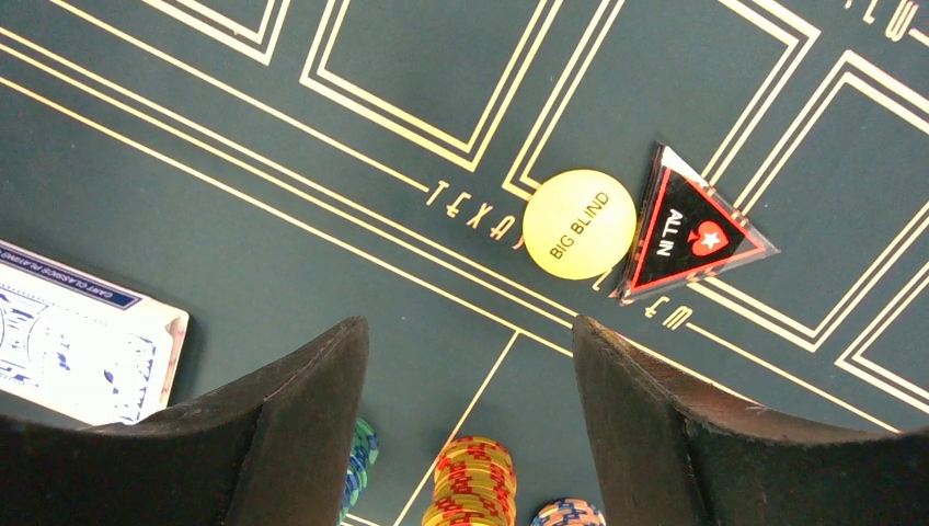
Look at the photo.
Grasp planning: width of the yellow BIG BLIND disc at pixel <578, 224>? Report lengths in mm.

Maybe 48 mm.

For this image, determine the depth of the yellow BIG BLIND disc at pixel <578, 224>. Report lengths in mm.

Its depth is about 203 mm.

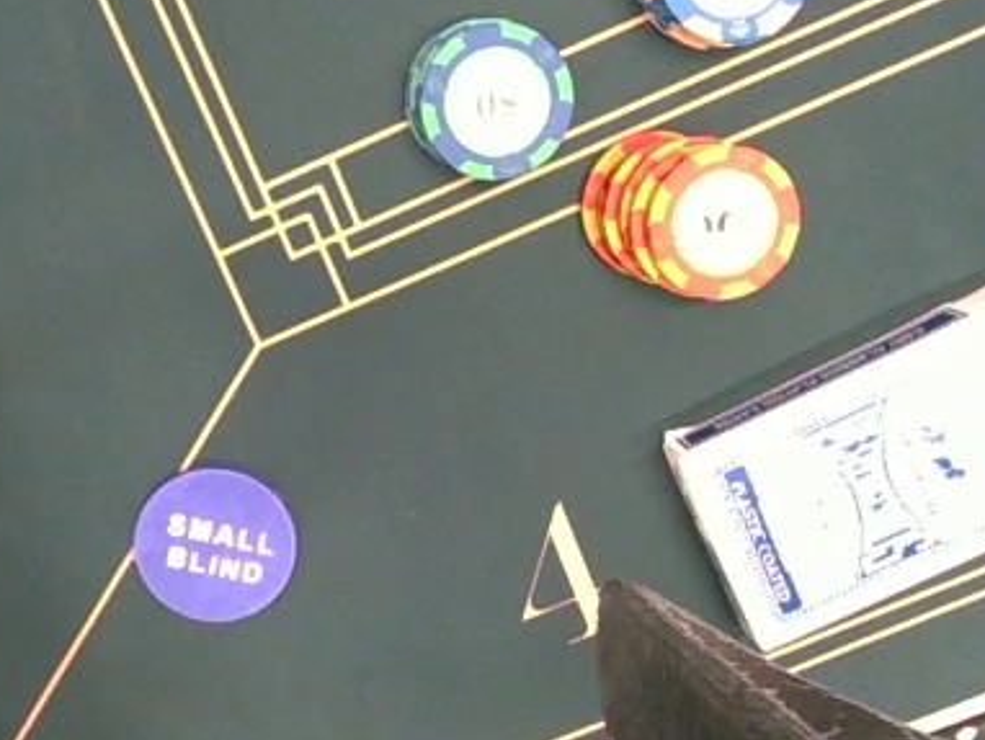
Grasp planning: width of the blue small-blind disc at pixel <215, 542>? Report lengths in mm.

Maybe 49 mm.

For this image, determine the depth of the blue small-blind disc at pixel <215, 542>. Report lengths in mm.

Its depth is about 326 mm.

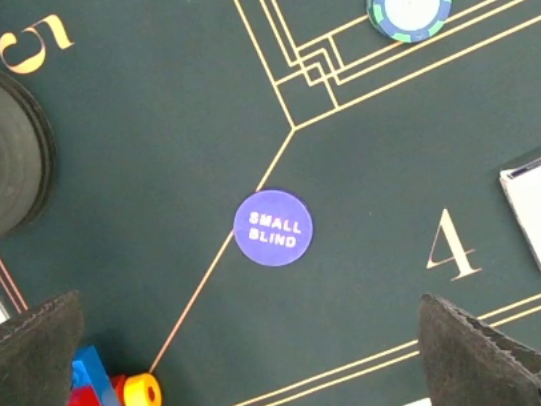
For this image, determine the depth of the blue small-blind disc at pixel <272, 228>. Report lengths in mm.

Its depth is about 345 mm.

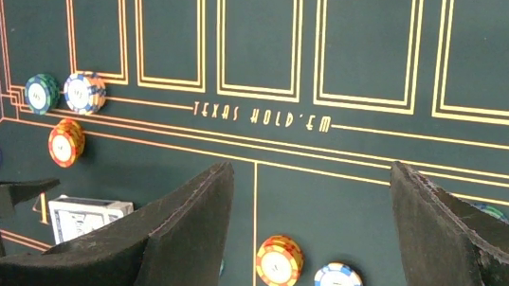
For this image, determine the depth of the orange chip at pixel <281, 260>. Report lengths in mm.

Its depth is about 345 mm.

